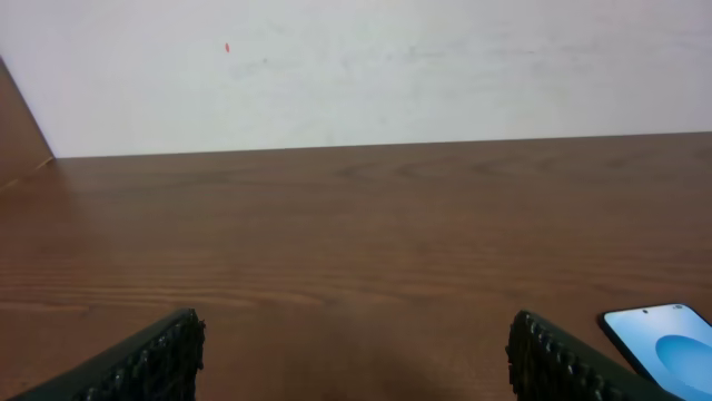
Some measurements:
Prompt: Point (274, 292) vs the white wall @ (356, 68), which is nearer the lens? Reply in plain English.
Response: Going with point (274, 292).

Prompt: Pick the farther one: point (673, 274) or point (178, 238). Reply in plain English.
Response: It's point (178, 238).

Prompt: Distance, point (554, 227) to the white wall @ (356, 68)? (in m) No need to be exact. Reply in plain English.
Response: Around 0.35 m.

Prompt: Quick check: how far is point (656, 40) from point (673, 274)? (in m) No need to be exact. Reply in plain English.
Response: roughly 0.40 m

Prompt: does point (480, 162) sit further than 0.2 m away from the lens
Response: Yes

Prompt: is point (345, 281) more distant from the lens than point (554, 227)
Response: No

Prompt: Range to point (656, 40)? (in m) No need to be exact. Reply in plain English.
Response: Estimated at 0.53 m.

